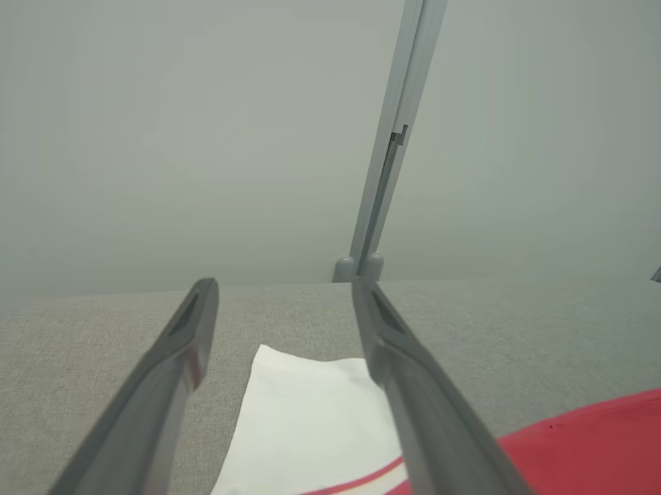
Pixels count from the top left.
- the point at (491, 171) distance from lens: 726 millimetres
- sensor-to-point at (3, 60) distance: 390 millimetres
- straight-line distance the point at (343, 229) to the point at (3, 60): 584 millimetres
